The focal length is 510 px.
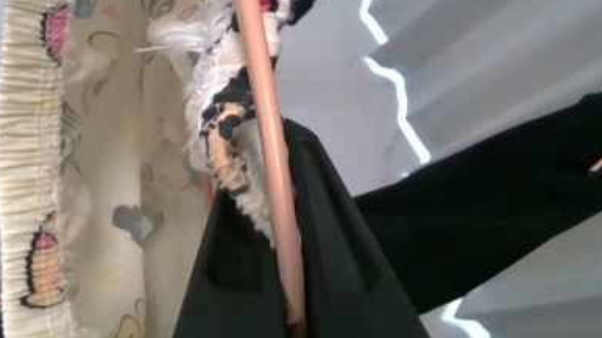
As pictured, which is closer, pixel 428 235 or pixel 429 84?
pixel 428 235

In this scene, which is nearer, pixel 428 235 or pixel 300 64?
pixel 428 235

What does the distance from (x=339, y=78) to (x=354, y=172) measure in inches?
12.10

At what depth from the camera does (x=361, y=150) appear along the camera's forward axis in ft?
5.006

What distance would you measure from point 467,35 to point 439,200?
3.063 ft

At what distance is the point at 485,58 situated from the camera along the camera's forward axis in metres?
1.369

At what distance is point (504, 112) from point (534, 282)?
1.416 feet

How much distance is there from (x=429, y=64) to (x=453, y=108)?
16.6cm

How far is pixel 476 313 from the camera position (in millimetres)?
1503

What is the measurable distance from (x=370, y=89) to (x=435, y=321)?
27.95 inches

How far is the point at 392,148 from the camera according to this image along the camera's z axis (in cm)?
158.3

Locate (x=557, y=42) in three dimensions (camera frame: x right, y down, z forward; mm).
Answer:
(565, -283, 1191)

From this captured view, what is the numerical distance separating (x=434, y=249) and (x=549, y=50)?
82.7 centimetres

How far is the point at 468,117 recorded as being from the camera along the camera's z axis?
1448mm

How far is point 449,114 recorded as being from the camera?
1509mm

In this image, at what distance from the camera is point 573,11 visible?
3.771 ft

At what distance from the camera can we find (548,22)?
3.944ft

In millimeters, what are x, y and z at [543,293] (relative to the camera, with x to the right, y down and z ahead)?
(588, 305, 1335)

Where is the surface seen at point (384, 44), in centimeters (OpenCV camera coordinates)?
(26.3, -40.3, 165.5)

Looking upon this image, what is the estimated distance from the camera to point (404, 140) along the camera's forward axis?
1.616m
